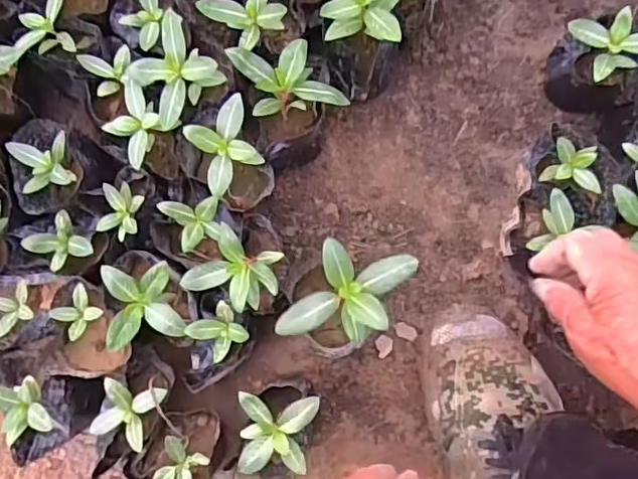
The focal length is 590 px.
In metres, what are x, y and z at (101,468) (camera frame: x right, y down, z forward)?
(-0.176, 0.185, 0.474)

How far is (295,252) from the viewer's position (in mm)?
546

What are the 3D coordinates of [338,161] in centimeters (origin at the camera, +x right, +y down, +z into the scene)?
(1.8, -7.3, 55.3)

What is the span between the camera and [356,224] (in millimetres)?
545

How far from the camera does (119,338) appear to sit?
0.461m

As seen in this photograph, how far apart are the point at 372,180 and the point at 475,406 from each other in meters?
0.217

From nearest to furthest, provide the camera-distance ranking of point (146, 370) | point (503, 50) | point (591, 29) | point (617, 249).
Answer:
1. point (617, 249)
2. point (591, 29)
3. point (146, 370)
4. point (503, 50)

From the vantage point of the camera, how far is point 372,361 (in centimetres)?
53.0

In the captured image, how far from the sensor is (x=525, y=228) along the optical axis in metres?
0.490

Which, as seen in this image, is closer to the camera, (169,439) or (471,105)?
(169,439)

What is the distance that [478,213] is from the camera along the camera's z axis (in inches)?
21.23

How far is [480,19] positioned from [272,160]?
0.263 m

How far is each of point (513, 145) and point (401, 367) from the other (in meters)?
0.231

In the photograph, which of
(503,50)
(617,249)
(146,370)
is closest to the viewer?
(617,249)

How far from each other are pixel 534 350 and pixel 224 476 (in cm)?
30.2

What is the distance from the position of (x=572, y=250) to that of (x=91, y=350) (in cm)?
39.1

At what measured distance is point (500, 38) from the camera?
1.885 ft

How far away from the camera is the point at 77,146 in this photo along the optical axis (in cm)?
50.1

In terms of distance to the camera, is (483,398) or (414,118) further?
(414,118)

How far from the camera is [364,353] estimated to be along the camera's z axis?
0.531 meters

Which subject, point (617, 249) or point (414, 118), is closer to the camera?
point (617, 249)

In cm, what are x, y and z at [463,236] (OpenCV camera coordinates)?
(13.2, -0.2, 53.6)

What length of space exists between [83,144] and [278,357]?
0.836ft
